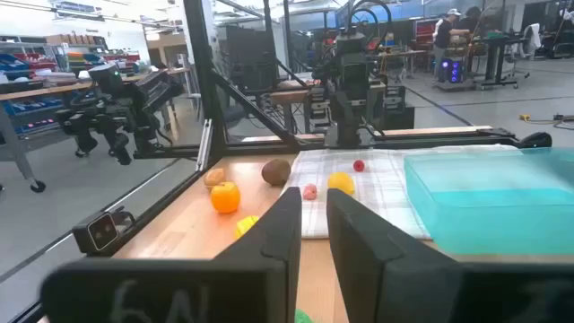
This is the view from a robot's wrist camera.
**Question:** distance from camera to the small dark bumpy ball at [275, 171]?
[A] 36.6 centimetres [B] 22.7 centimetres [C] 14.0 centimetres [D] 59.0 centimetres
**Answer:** D

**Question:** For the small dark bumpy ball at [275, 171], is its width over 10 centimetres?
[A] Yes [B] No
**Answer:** B

